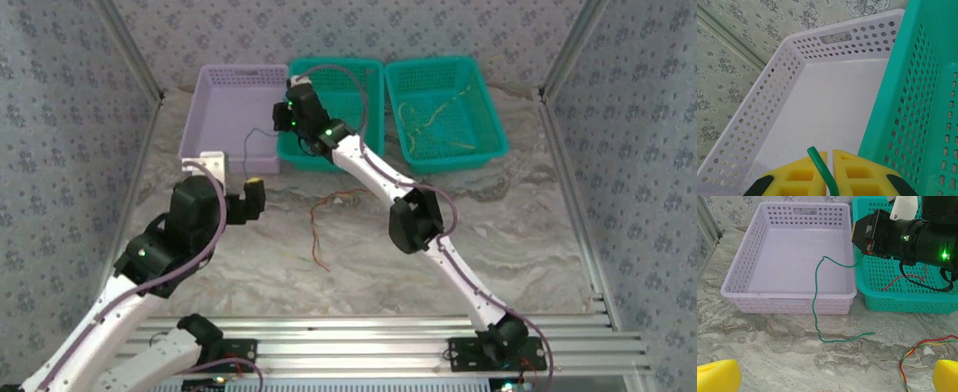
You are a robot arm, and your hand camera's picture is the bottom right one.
The distance between the camera and the lilac basket at 786,304 comes out to 38.5 cm.
Between the spot at 898,213 and the spot at 955,210, the one that comes first in depth is the spot at 955,210.
The depth at the spot at 855,313 is 42.7 cm.
Depth comparison of the spot at 765,235 and the spot at 952,214: the farther is the spot at 765,235.
The depth of the spot at 734,339 is 39.3 cm.
Looking through the camera, the spot at 789,275 is about 49.3 cm away.
